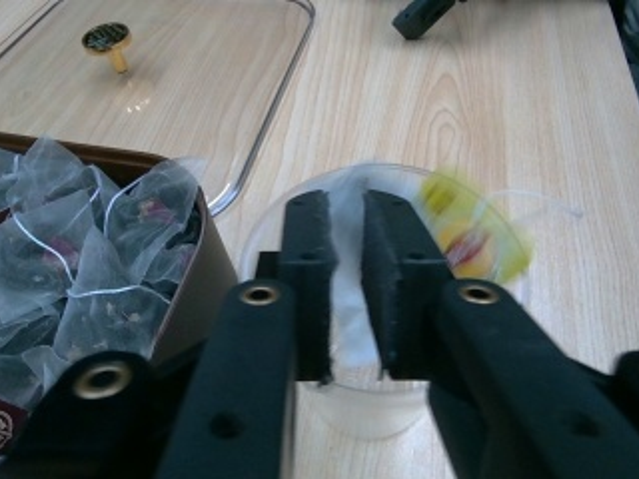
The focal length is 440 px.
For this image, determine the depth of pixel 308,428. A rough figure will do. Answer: About 18 centimetres from the camera.
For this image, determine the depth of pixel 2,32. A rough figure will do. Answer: About 37 centimetres from the camera.
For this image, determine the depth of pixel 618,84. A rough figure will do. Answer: About 28 centimetres from the camera.
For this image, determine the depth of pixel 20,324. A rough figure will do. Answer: About 14 centimetres from the camera.
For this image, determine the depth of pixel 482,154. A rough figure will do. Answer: About 26 centimetres from the camera.
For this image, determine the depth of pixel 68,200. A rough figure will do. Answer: About 16 centimetres from the camera.
